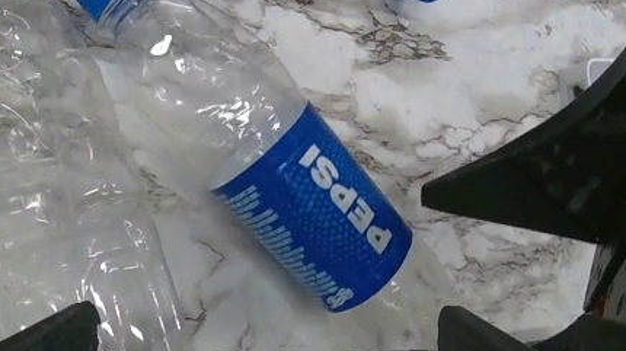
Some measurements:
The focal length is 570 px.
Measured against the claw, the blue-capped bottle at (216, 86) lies left.
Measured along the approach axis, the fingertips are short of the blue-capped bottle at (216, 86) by 11 centimetres.
